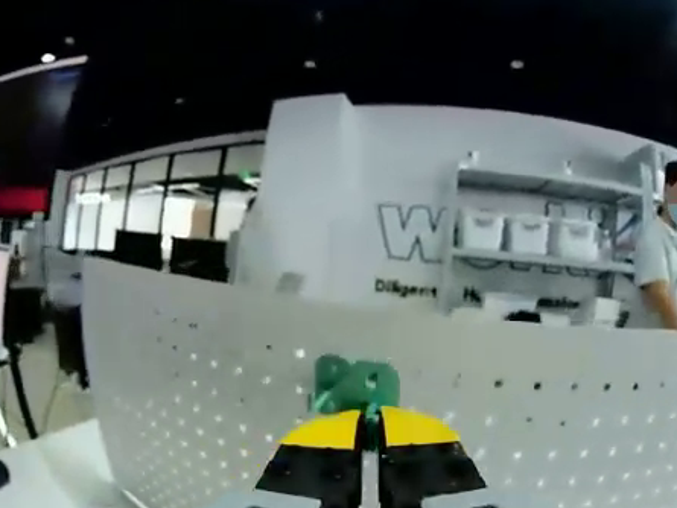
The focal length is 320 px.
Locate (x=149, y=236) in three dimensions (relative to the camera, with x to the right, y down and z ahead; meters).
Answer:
(-1.759, -0.167, 2.629)

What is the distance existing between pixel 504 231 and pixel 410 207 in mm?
933

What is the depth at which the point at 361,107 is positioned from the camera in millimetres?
2851

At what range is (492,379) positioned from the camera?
0.17 metres

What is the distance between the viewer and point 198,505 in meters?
0.25

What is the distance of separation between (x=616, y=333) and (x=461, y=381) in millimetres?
106

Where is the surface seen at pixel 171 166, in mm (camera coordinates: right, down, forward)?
(-2464, -1269, 4142)

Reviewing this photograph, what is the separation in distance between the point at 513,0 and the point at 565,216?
1747mm

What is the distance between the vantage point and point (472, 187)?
228.9 centimetres

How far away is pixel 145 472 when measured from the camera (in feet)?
0.95

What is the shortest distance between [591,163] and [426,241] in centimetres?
167.0

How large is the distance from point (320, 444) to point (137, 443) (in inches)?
14.48

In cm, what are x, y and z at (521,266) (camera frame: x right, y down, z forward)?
(146.0, 10.1, 229.7)

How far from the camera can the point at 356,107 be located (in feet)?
9.41

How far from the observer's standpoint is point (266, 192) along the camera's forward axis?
2.80 metres

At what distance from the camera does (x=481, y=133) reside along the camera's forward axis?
244.9cm

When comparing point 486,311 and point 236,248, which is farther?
point 236,248

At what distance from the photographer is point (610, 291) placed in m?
1.89

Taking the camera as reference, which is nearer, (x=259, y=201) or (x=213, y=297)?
(x=213, y=297)

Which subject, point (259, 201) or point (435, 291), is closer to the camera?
point (435, 291)

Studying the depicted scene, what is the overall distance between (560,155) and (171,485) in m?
3.04
